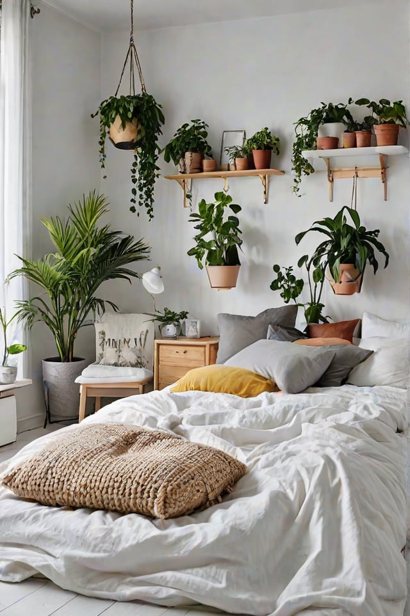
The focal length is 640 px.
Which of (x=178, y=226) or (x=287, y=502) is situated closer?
(x=287, y=502)

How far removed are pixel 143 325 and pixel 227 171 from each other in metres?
1.25

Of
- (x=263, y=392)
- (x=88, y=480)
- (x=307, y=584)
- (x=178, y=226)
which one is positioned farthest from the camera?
(x=178, y=226)

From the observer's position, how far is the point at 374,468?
218 centimetres

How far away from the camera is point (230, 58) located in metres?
4.63

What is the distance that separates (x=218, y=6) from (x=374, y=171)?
1547 mm

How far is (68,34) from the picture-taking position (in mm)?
4664

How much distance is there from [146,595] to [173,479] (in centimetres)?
33

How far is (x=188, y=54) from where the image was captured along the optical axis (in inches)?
187

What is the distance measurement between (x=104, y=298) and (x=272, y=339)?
1.80 meters

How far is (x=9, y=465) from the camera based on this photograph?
7.88 feet

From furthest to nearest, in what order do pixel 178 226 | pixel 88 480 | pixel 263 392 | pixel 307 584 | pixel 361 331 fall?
pixel 178 226 > pixel 361 331 > pixel 263 392 > pixel 88 480 > pixel 307 584

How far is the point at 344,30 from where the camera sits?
4281 millimetres

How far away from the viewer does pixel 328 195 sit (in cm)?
441

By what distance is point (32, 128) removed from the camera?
14.4ft

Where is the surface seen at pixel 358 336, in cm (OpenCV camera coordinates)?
(98, 18, 409)

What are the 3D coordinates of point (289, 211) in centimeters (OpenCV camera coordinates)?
(60, -68, 452)

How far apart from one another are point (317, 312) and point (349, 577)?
2.61 meters

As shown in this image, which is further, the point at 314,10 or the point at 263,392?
the point at 314,10

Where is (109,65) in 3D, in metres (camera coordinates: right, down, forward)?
(-0.74, -1.89, 5.00)

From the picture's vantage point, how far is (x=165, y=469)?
197 centimetres

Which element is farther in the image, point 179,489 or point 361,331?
point 361,331

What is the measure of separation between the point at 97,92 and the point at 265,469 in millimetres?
3735
